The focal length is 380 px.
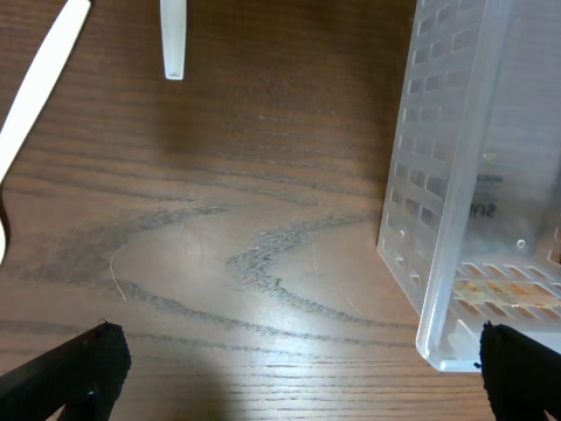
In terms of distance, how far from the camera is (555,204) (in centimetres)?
21.3

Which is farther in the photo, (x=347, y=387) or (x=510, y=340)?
(x=347, y=387)

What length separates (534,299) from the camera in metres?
0.176

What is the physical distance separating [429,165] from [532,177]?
0.110 metres

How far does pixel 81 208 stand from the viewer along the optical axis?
7.68 inches

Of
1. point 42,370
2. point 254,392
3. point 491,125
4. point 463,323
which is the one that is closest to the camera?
point 42,370

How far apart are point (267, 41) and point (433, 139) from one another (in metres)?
0.094

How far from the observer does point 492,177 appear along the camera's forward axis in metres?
0.209

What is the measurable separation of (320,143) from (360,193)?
35 millimetres

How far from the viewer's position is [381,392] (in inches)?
9.46

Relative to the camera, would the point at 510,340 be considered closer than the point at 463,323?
Yes

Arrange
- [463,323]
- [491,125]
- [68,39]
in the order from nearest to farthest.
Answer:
1. [463,323]
2. [68,39]
3. [491,125]

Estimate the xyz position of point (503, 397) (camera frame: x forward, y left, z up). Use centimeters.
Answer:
(8.2, -5.0, -4.2)

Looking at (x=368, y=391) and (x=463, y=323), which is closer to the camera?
(x=463, y=323)

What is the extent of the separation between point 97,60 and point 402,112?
14.8cm

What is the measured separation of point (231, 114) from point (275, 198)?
0.158 feet

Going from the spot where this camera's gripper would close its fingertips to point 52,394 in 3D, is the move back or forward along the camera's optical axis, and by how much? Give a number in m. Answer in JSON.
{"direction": "back", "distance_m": 0.024}

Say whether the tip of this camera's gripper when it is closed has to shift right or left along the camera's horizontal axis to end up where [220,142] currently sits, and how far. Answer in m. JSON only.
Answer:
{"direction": "left", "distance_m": 0.034}

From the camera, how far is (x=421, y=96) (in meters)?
0.164

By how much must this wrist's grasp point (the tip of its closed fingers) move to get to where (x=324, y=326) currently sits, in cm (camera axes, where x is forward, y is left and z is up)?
(12.9, -2.2, -3.5)

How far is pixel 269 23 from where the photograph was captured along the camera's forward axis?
7.14 inches

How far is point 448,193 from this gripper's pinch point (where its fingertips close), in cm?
7.0

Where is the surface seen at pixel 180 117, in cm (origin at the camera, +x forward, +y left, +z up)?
(18.8, 4.9, 4.6)

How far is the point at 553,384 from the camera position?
66 mm

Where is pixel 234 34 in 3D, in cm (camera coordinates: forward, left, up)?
(18.1, 2.2, 8.4)

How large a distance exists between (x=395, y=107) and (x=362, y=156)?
0.031 meters

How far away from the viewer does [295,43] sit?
7.26 inches
